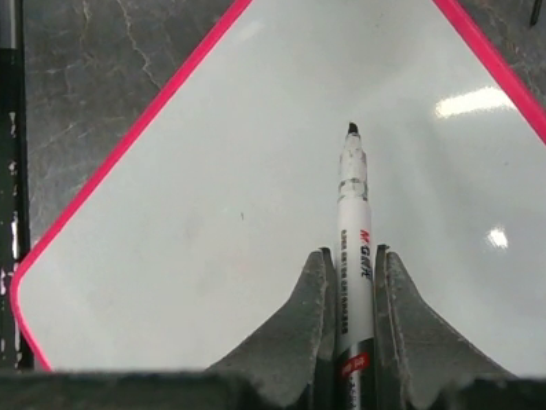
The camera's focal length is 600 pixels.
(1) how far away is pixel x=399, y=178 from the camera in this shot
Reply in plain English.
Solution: The z-distance from the camera to pixel x=399, y=178 is 21.4 cm.
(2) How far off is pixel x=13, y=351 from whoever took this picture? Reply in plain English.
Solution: The distance between the lens and pixel x=13, y=351 is 38.6 cm.
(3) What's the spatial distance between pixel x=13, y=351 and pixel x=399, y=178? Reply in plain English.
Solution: The Euclidean distance from pixel x=13, y=351 to pixel x=399, y=178 measures 28.2 cm.
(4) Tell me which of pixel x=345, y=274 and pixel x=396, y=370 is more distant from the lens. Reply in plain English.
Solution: Comparing pixel x=345, y=274 with pixel x=396, y=370, the object at greater depth is pixel x=345, y=274.
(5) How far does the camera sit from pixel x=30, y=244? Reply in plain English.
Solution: Relative to the camera, pixel x=30, y=244 sits at a depth of 40.3 cm.
